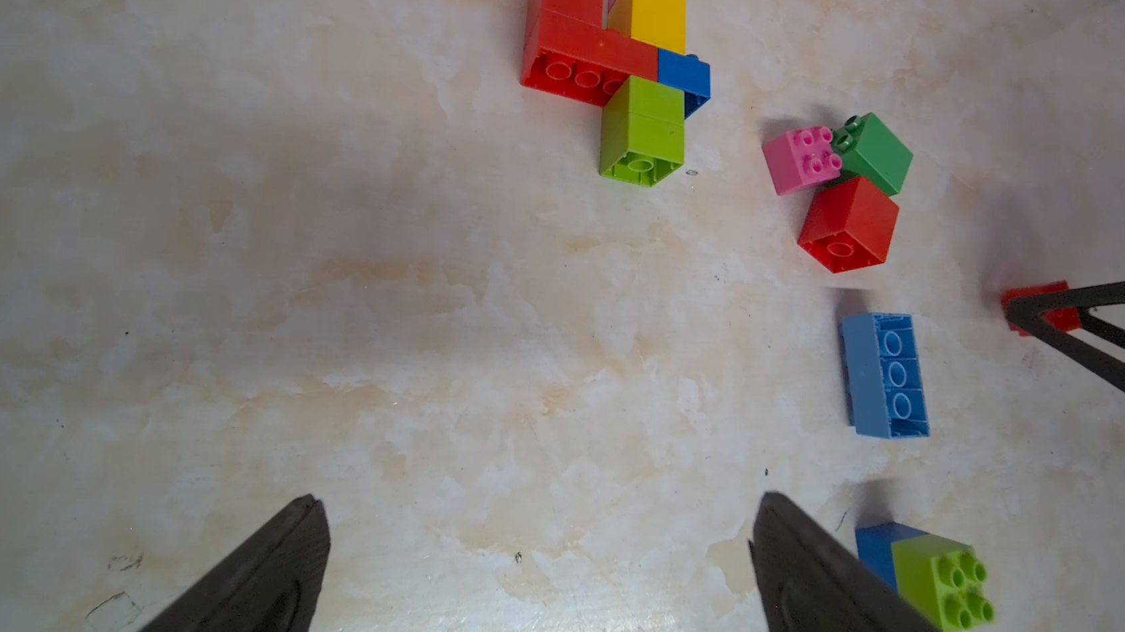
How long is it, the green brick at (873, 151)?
around 2 inches
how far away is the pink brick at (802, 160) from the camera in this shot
around 10 inches
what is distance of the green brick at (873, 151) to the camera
around 10 inches
